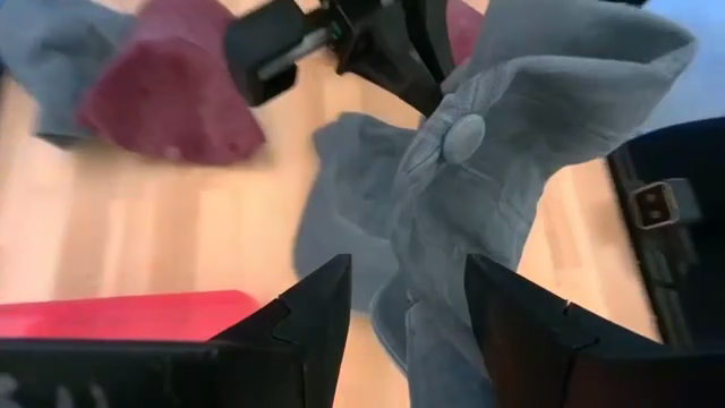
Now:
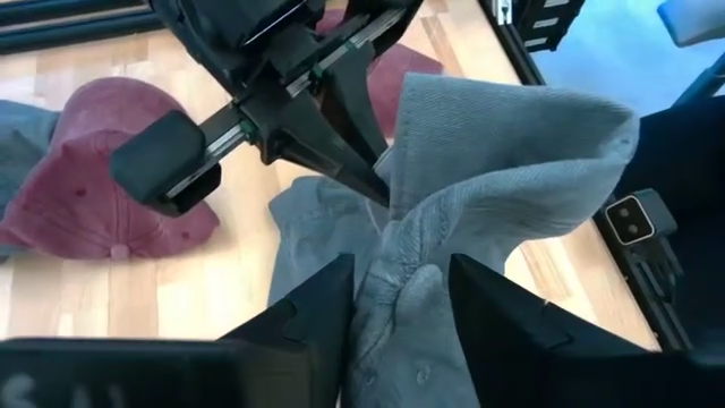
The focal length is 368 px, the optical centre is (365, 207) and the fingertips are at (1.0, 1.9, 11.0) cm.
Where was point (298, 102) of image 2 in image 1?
[389, 8]
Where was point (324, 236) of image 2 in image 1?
[361, 169]
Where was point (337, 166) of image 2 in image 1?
[407, 79]
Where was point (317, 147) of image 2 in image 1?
[395, 57]
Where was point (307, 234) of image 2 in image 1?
[346, 164]
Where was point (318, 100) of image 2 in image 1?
[404, 13]
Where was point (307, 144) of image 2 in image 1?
[388, 52]
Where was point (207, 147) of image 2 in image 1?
[304, 37]
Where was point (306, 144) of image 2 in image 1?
[387, 51]
